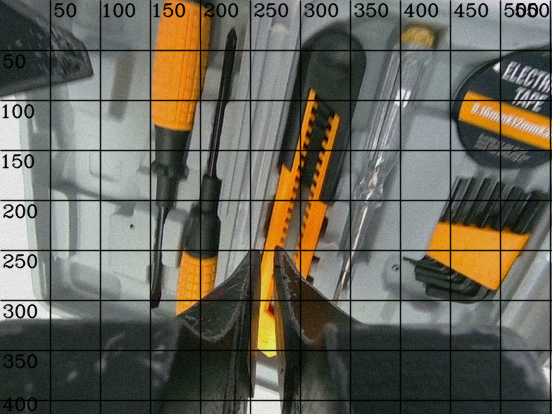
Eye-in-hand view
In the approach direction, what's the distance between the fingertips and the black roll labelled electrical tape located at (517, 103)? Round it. 0.03 metres
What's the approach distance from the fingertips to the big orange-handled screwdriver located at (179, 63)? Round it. 0.06 metres
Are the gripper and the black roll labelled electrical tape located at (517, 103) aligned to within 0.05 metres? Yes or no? no
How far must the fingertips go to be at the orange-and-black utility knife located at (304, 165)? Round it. 0.04 metres
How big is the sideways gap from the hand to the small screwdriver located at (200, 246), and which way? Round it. 0.03 metres to the left
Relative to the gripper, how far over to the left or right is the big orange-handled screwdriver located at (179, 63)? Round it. 0.04 metres to the left
